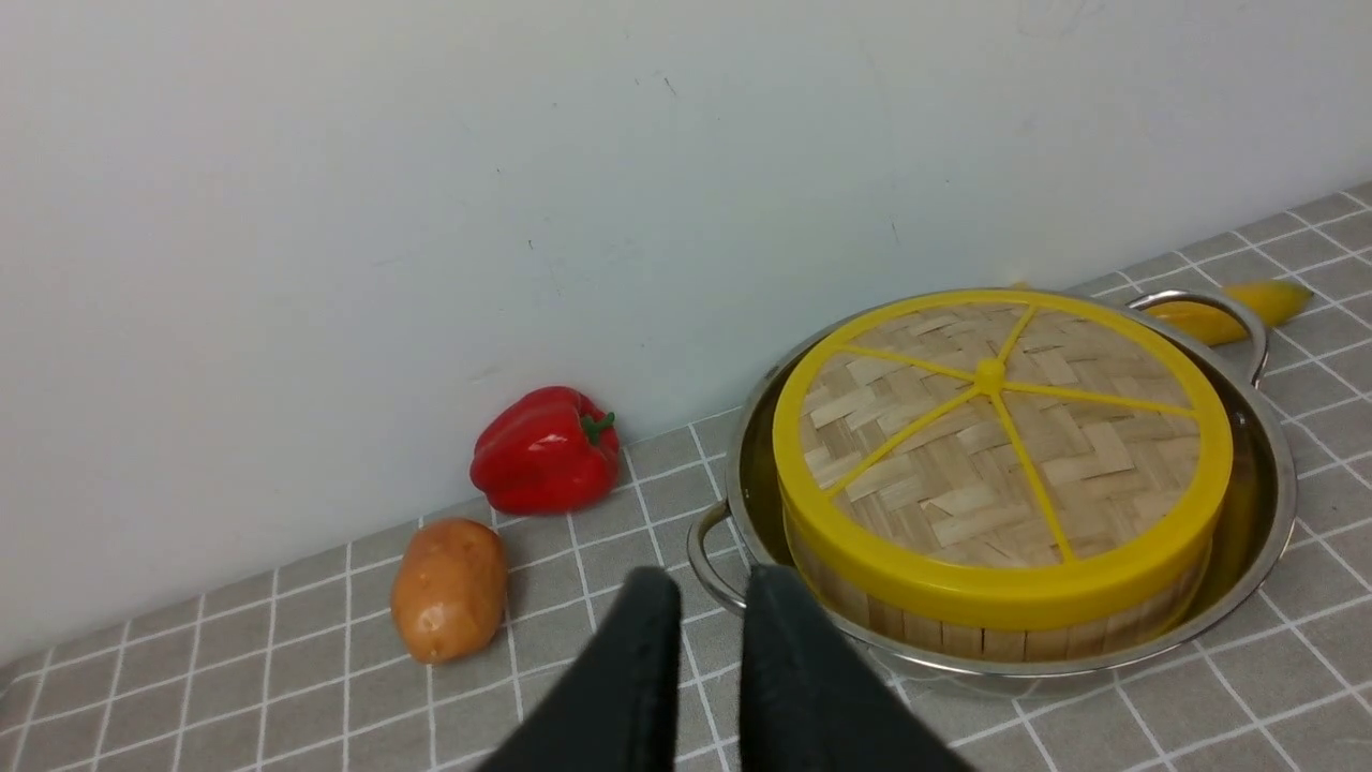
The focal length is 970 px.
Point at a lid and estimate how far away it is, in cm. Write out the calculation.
Location: (1002, 446)
Endpoints: (776, 459), (1231, 459)
Size in the image = 1231 − 776 = 455 px
Actual size ≈ 21.4 cm
Depth = focal length × actual size ÷ size in the image = 970 × 21.4 ÷ 455 = 45.6 cm
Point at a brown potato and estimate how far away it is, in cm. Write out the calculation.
Location: (450, 580)
Endpoints: (449, 518), (449, 659)
Size in the image = 659 − 518 = 141 px
Actual size ≈ 7.9 cm
Depth = focal length × actual size ÷ size in the image = 970 × 7.9 ÷ 141 = 54.3 cm
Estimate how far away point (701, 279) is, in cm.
60.4
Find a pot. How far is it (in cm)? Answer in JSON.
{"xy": [1255, 526], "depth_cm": 47.3}
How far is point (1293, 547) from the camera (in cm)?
51.2
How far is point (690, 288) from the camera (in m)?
0.606
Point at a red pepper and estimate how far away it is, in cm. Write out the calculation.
Location: (545, 464)
Endpoints: (475, 450), (617, 450)
Size in the image = 617 − 475 = 142 px
Actual size ≈ 8.7 cm
Depth = focal length × actual size ÷ size in the image = 970 × 8.7 ÷ 142 = 59.4 cm
